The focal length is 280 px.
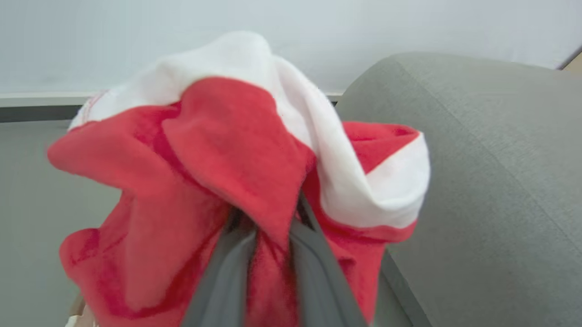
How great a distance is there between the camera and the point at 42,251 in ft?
1.29

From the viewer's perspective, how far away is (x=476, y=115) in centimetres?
42.0

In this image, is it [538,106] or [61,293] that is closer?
[61,293]

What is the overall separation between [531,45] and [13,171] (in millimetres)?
1653

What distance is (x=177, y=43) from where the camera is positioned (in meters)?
0.55

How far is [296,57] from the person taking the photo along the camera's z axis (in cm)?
70.8

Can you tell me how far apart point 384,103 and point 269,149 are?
45.3 cm

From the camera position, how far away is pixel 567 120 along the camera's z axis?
450mm

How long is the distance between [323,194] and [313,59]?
70.4 cm

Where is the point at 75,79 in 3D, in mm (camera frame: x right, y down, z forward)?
(-435, -172, 513)

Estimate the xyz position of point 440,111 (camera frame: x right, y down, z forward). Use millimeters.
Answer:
(223, -79, 434)

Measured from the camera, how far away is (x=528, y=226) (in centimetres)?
34.5

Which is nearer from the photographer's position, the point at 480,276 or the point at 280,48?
the point at 480,276

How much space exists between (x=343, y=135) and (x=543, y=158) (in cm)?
42.6

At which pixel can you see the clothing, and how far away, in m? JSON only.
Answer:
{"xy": [235, 179], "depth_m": 0.077}

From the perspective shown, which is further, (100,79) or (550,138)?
(100,79)

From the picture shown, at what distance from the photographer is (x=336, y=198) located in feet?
0.31

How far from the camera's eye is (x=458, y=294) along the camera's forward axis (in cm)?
39.8
